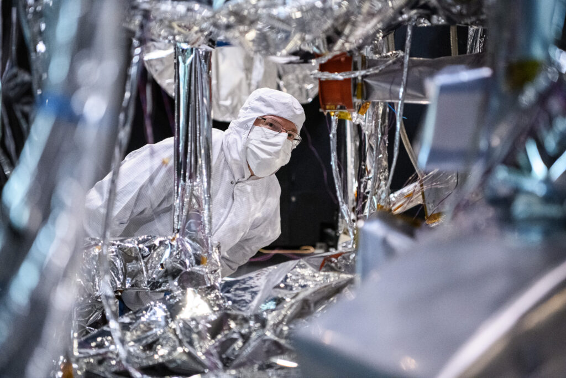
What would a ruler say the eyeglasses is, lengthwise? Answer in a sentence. From one end to the other, the eyeglasses is roughly 0.16 m.
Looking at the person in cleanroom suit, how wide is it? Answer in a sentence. The physical width of the person in cleanroom suit comes out to 0.48 m.
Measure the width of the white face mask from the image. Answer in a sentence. The width of the white face mask is 0.16 m.
